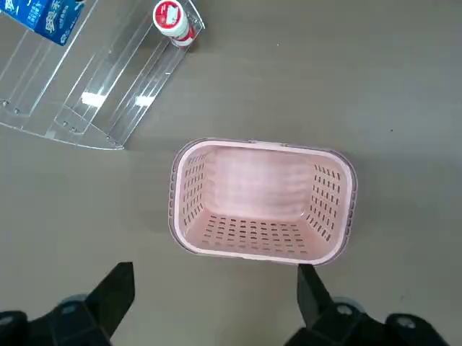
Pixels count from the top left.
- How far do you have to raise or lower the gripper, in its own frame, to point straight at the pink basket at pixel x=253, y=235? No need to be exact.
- down: 12 centimeters
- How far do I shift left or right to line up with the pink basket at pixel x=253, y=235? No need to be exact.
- right: 4 centimeters
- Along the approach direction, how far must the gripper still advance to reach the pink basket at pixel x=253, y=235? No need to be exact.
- 39 centimeters
